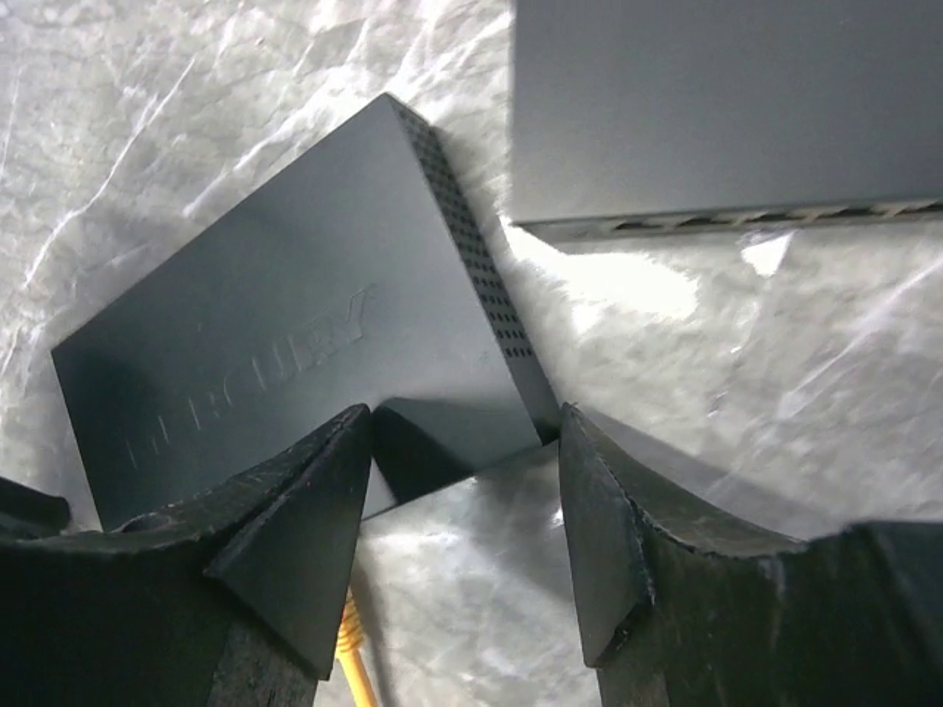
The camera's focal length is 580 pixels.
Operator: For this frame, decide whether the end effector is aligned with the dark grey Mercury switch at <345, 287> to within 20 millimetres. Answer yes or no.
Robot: no
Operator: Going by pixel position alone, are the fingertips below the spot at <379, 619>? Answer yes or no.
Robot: no
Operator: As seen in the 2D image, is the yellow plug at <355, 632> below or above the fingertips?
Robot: below
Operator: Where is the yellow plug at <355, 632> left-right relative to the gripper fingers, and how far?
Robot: left 0.032 metres
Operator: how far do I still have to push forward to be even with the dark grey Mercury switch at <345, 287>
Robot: roughly 0.031 metres
